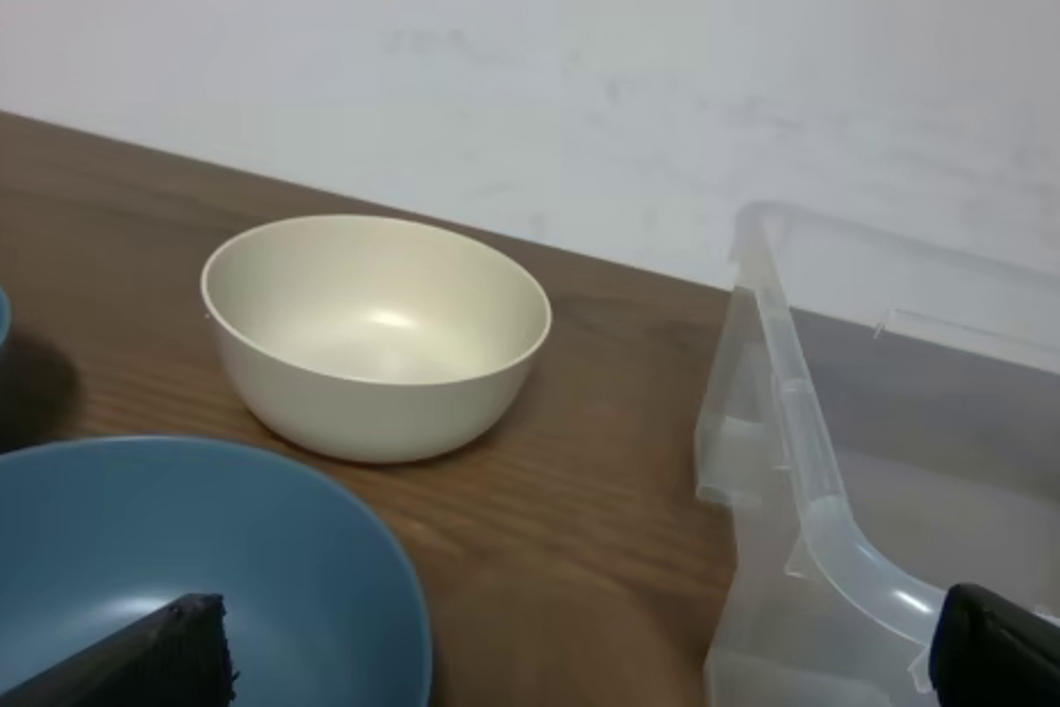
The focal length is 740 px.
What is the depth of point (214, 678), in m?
0.09
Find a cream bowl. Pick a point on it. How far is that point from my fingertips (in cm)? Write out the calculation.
Where the fingertips would meet: at (561, 629), depth ≈ 9.5 cm
Cream bowl: at (383, 321), depth ≈ 44.7 cm
Forward = object depth - fingertip depth = 44.7 - 9.5 = 35.2 cm
Right of the fingertips ≈ -11.1 cm
Down from the fingertips ≈ -6.2 cm
Straight-line distance = √(forward² + right² + down²) = √(35.2² + (-11.1)² + (-6.2)²) = 37.4 cm
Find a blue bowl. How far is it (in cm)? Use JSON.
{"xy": [12, 558], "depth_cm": 23.5}
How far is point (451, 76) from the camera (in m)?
0.57
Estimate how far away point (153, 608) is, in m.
0.26
